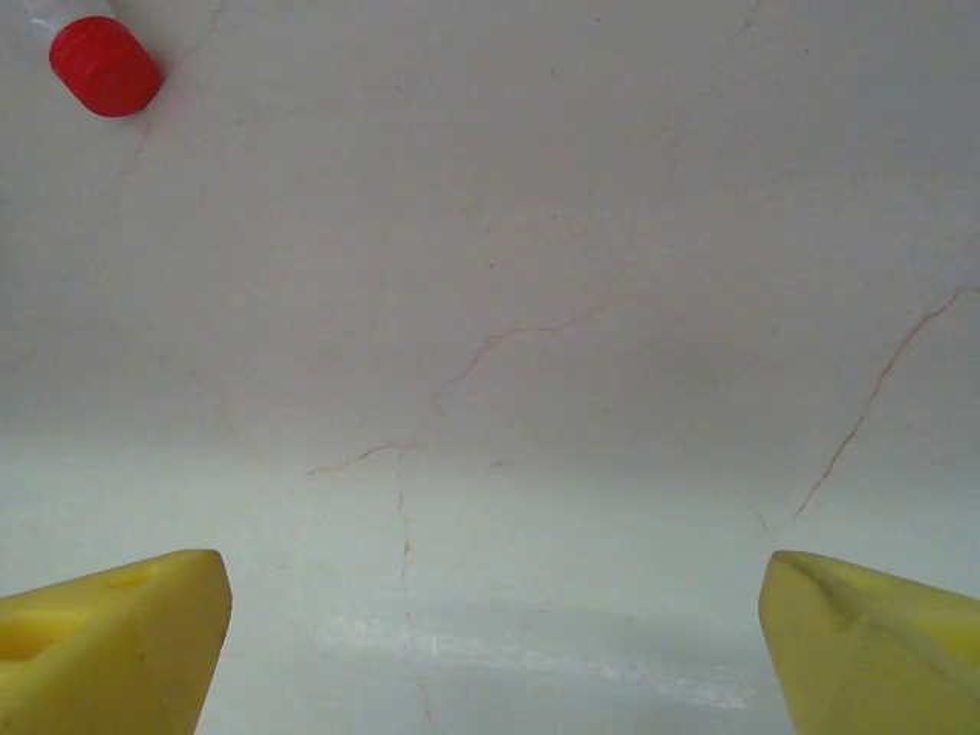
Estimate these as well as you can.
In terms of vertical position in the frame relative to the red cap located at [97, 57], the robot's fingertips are further down.
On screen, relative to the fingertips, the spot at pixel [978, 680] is lower.
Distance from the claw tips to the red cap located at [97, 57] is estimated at 22.6cm.
